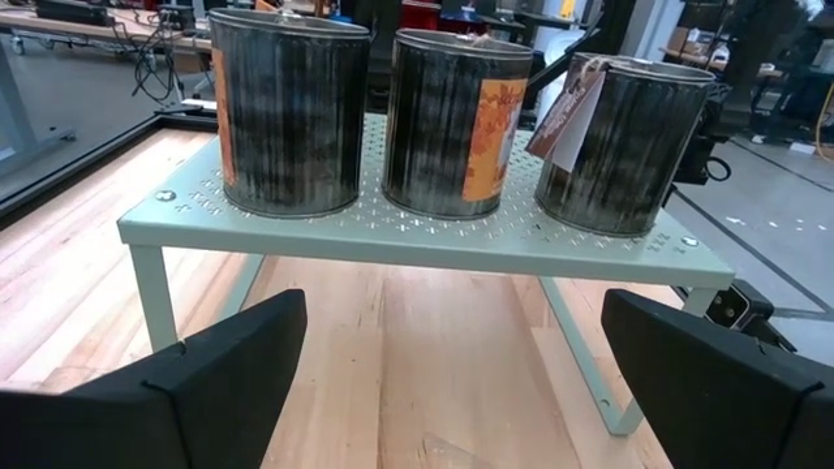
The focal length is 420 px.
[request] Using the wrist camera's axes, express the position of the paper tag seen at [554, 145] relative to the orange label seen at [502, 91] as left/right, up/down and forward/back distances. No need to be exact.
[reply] 0.04 meters to the right, then 0.02 meters down, then 0.03 meters forward.
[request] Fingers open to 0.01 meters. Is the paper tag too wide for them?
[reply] Yes.
